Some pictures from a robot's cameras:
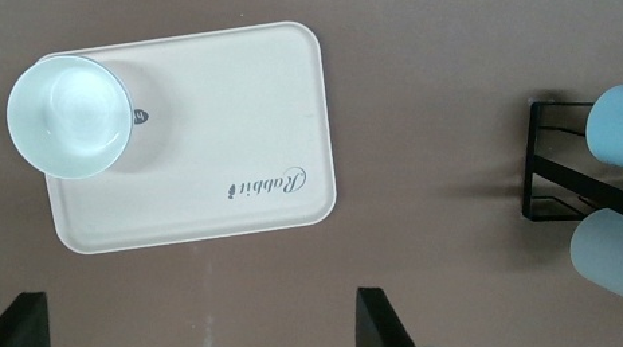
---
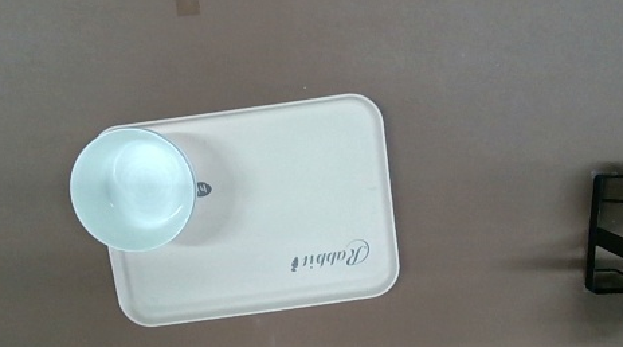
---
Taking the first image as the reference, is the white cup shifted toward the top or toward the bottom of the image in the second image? toward the bottom
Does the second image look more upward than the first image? yes
